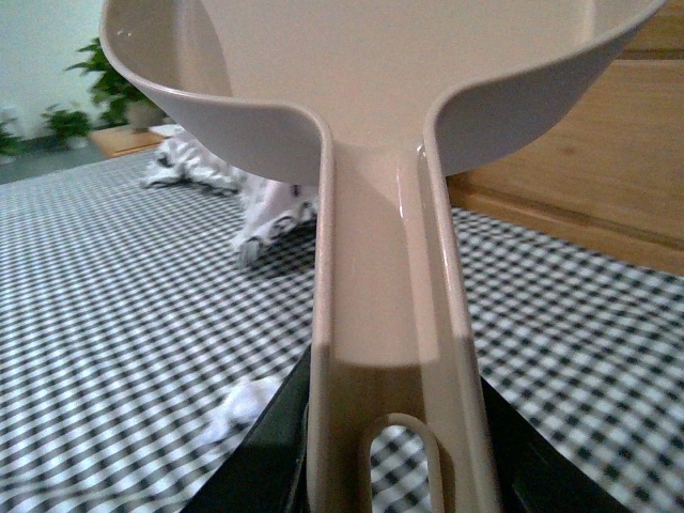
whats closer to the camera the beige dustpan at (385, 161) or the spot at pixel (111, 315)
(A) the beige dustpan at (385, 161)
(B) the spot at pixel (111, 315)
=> A
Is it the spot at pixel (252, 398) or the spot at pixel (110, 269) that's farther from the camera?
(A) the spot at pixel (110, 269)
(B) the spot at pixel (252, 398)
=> A
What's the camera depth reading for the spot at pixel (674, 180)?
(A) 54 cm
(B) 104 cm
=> A
